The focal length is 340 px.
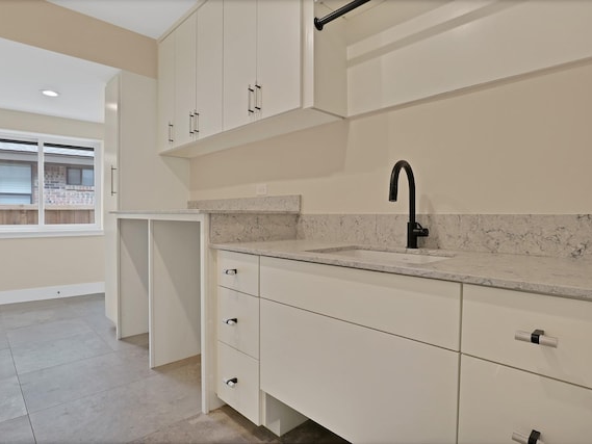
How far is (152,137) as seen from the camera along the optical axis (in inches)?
115

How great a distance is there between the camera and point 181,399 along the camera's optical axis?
5.80 ft

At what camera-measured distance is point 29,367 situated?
2118mm

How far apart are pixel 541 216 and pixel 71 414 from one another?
223 cm

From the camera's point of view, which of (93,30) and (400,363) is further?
(93,30)

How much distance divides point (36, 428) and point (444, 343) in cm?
179

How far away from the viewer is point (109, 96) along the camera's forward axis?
2870mm

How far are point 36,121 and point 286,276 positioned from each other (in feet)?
13.6

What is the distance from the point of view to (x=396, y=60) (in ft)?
5.27

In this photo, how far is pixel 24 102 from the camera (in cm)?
345

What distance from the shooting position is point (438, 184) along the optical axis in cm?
150

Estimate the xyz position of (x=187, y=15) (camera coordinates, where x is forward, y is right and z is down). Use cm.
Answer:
(248, -80, -153)

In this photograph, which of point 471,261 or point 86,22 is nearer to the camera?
point 471,261

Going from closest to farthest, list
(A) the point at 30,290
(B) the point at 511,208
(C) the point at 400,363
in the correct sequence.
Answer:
(C) the point at 400,363
(B) the point at 511,208
(A) the point at 30,290

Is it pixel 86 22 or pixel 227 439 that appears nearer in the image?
pixel 227 439

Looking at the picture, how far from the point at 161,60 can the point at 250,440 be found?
2862 mm

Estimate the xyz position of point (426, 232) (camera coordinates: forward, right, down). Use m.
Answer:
(1.49, 0.58, 0.05)

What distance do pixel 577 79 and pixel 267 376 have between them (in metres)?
1.58

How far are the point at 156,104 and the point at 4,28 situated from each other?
1.03 metres

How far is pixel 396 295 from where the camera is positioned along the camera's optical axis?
0.96m

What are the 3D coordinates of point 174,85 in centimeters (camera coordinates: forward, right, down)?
(268, -97, -109)

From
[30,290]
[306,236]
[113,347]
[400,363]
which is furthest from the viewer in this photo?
[30,290]

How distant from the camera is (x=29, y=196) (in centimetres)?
399
